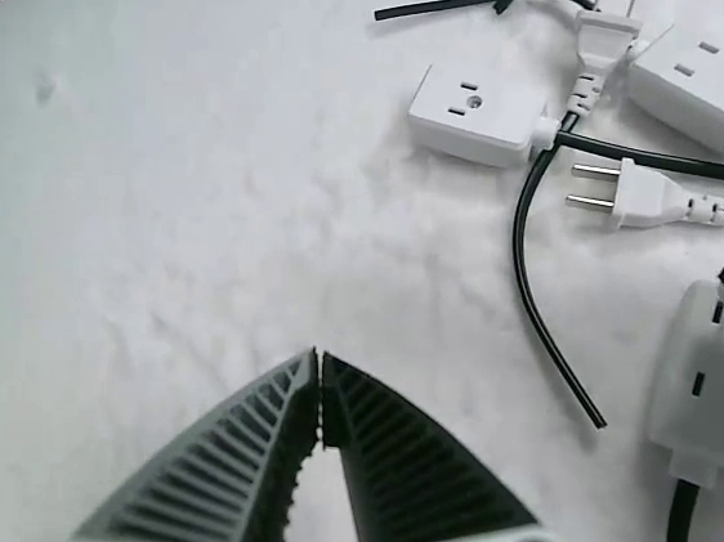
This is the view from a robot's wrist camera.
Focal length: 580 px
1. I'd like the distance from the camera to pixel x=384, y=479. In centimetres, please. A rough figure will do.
From where the picture was taken, pixel x=384, y=479 is about 10 cm away.
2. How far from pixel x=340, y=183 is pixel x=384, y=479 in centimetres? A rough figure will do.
The distance from pixel x=384, y=479 to pixel x=340, y=183 is 15 cm.
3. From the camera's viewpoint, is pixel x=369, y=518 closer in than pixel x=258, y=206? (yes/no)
yes
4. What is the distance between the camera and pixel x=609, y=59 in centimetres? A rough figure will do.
The camera is separated from pixel x=609, y=59 by 20 cm.
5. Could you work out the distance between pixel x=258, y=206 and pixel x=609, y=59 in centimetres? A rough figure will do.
Going straight from pixel x=258, y=206 to pixel x=609, y=59 covers 14 cm.
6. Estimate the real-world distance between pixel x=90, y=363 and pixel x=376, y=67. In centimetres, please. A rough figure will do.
The distance of pixel x=90, y=363 from pixel x=376, y=67 is about 17 cm.
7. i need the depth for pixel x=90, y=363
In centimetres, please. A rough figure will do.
Seen from the camera, pixel x=90, y=363 lies at a depth of 23 cm.
